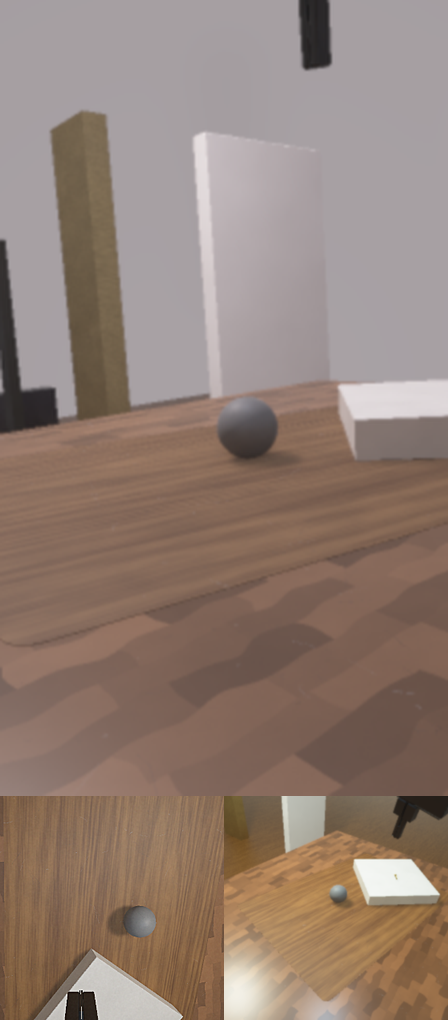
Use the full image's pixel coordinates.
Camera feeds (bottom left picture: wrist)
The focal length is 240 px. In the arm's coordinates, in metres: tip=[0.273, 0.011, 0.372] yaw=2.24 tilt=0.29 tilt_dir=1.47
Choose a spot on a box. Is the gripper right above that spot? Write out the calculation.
Box: at (112, 1006)
Going straight down, the gripper lands at: (45, 899)
Gap right in the image ≈ 0.110 m
Gap up in the image ≈ -0.206 m
Image right, in the arm's axes = (cos(yaw), sin(yaw)) = (cos(2.24), sin(2.24)) = (-0.620, 0.784)
Image up, in the arm's axes = (-sin(yaw), cos(yaw)) = (-0.784, -0.620)
Move = gap right × image right + gap up × image up = 0.110 × (-0.620, 0.784) + (-0.206) × (-0.784, -0.620) = (0.093, 0.214) m
New position = tip + move = (0.273, 0.011) + (0.093, 0.214) = (0.366, 0.225) m
Distance to move = √(0.093² + 0.214²) = 0.233 m
Lined up (within 0.02 m)? 0.233 ≥ 0.02, so no
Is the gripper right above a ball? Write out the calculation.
Ball: at (139, 921)
Going straight down, the gripper lands at: (45, 899)
Gap right in the image ≈ 0.151 m
Gap up in the image ≈ -0.036 m
Image right, in the arm's axes = (cos(yaw), sin(yaw)) = (cos(2.24), sin(2.24)) = (-0.620, 0.784)
Image up, in the arm's axes = (-sin(yaw), cos(yaw)) = (-0.784, -0.620)
Move = gap right × image right + gap up × image up = 0.151 × (-0.620, 0.784) + (-0.036) × (-0.784, -0.620) = (-0.065, 0.141) m
New position = tip + move = (0.273, 0.011) + (-0.065, 0.141) = (0.208, 0.152) m
Distance to move = √((-0.065)² + 0.141²) = 0.155 m
Lined up (within 0.02 m)? 0.155 ≥ 0.02, so no
